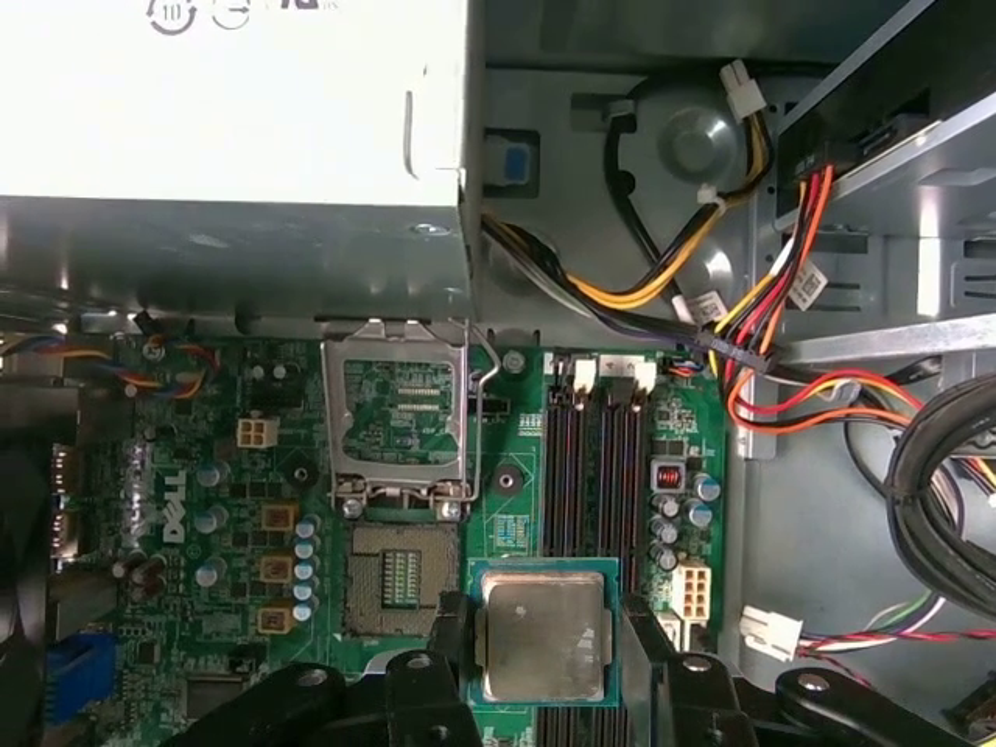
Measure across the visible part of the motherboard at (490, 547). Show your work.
Actual span ≈ 23.2 cm
Opposite edges: (91, 541), (721, 552)
Span in the image = √((721 - 91)² + (552 - 541)²) = 630 px
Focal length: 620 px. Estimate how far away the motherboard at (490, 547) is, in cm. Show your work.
Depth = focal length × actual span / span in the image = 620 × 23.2 / 630 = 22.8 cm
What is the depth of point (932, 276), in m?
0.234
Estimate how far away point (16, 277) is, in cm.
16.0
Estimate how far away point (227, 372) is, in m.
0.224
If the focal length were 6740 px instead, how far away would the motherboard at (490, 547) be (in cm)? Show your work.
Depth = focal length × actual span / span in the image = 6740 × 23.2 / 630 = 248.2 cm
